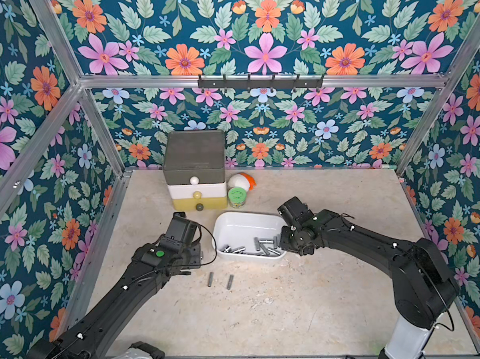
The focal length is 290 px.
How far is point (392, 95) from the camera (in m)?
1.009
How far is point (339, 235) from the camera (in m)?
0.609
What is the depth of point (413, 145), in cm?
114.8
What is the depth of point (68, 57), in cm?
87.7
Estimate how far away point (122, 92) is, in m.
0.993
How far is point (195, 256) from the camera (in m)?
0.747
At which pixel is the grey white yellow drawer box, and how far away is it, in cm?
(194, 167), 94.2 cm
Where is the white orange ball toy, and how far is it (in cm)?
(242, 180), 112.7 cm
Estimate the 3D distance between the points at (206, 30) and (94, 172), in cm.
64.8
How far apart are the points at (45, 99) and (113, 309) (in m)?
0.678
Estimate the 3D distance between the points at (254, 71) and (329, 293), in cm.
73.7
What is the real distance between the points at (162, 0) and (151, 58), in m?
0.170
